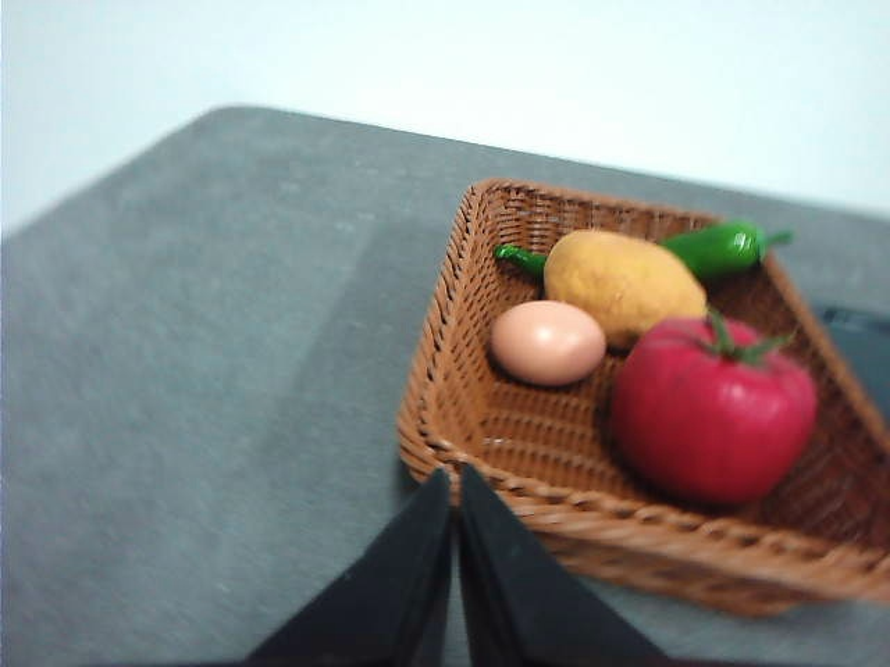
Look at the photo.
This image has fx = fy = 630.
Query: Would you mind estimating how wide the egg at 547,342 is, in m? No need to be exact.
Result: I'd estimate 0.06m.
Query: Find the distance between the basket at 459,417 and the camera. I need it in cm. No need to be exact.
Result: Somewhere near 27cm.
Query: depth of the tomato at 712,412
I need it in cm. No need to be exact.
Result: I'd say 24cm.
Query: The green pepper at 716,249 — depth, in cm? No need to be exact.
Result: Estimated at 38cm.
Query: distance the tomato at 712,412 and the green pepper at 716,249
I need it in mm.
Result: Estimated: 173mm.
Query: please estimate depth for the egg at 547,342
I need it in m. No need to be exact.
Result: Maybe 0.31m.
